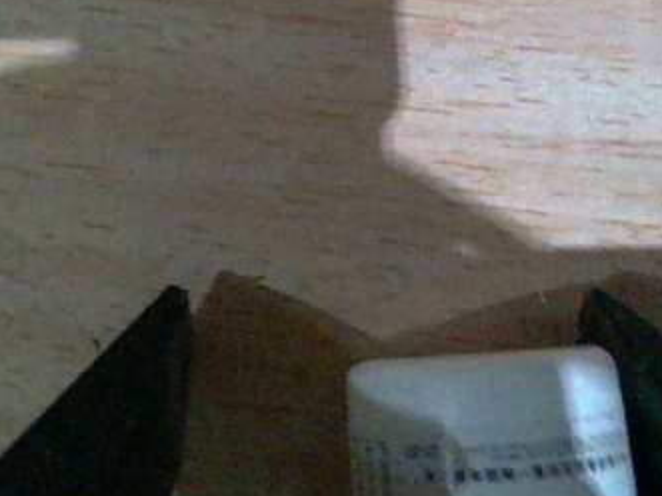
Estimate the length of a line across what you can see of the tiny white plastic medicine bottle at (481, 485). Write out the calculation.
Real size ≈ 2.9 cm
Opposite edges: (353, 493), (635, 477)
Size in pixels = √((635 - 353)² + (493 - 477)²) = 282 px
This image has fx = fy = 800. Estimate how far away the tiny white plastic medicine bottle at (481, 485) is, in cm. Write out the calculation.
Depth = focal length · real size / size in pixels = 800 · 2.9 / 282 = 8.2 cm
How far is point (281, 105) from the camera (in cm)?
11.2
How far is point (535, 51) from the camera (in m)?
0.115
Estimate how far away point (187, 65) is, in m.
0.113
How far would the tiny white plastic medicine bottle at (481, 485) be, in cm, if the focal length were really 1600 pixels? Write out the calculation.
Depth = focal length · real size / size in pixels = 1600 · 2.9 / 282 = 16.5 cm
